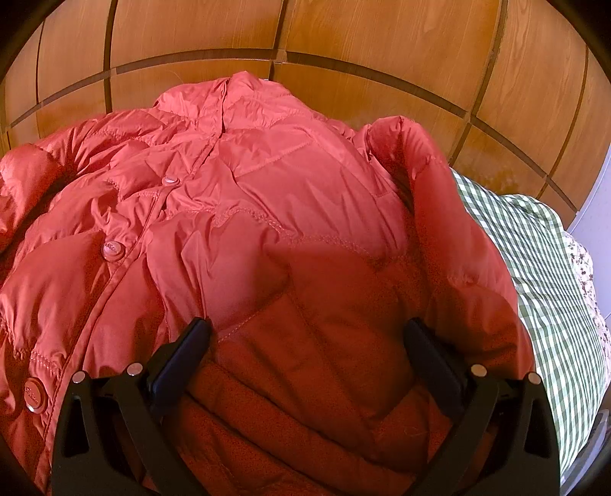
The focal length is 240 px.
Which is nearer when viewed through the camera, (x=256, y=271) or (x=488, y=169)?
(x=256, y=271)

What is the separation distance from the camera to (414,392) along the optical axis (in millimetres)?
83

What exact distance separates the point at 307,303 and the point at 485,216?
0.404 m

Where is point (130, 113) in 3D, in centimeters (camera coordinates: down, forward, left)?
(-19.1, 20.4, 22.8)

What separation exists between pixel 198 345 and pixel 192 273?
0.042 m

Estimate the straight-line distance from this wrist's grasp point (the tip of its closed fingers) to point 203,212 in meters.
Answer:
0.097

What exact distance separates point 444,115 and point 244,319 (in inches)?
21.31

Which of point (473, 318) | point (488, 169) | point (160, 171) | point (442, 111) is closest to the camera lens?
point (473, 318)

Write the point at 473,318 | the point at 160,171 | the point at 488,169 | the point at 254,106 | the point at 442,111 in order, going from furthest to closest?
the point at 488,169 → the point at 442,111 → the point at 254,106 → the point at 160,171 → the point at 473,318

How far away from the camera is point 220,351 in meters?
0.095

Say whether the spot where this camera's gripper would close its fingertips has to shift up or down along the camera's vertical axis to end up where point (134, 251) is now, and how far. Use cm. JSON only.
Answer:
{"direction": "up", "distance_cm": 4.0}

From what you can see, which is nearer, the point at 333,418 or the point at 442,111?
the point at 333,418

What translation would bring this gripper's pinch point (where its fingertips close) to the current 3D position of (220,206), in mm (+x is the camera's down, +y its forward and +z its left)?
(-71, 21, 57)

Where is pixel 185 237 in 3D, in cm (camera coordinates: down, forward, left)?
(-1.2, 13.1, 7.1)

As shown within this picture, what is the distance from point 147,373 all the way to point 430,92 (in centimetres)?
56.5

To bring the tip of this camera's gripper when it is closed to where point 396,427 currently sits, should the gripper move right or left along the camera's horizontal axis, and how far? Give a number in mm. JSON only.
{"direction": "right", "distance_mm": 37}

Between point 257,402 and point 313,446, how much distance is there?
0.095 feet

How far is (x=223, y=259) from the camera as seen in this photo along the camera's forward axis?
11.9 centimetres

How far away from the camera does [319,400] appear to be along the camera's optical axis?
0.265 feet

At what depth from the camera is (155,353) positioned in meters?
0.072

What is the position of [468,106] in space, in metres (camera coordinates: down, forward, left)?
(-0.333, 0.341, -0.363)

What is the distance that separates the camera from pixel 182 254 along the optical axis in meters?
0.122

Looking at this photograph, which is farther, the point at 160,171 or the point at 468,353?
the point at 160,171

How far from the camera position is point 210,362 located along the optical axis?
91mm

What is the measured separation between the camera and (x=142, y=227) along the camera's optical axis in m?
0.136

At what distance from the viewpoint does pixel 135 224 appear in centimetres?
13.4

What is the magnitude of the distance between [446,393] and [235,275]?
0.350ft
